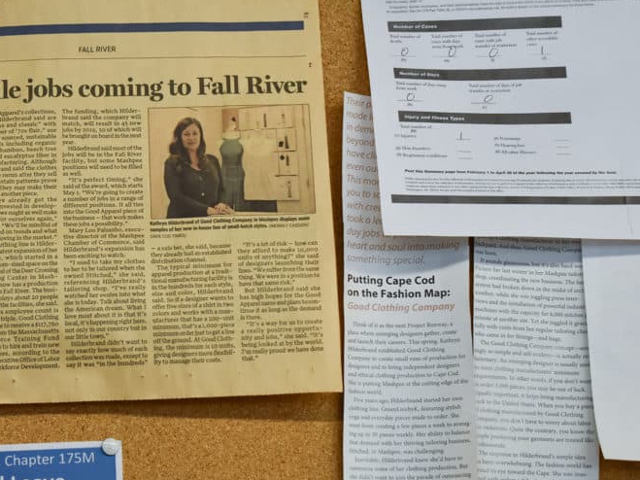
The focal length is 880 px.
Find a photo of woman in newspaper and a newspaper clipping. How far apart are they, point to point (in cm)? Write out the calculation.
Photo of woman in newspaper: pixel (230, 161), depth ≈ 50.2 cm
Newspaper clipping: pixel (65, 179), depth ≈ 49.5 cm
Offset across the image ≈ 9.3 cm
Depth offset = 50.2 − 49.5 = 0.7 cm
Total distance = √(offset across the image² + depth offset²) = √(9.3² + 0.7²) = 9.3 cm
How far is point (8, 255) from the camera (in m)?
0.489
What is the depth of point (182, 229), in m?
0.496
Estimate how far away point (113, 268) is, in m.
0.491
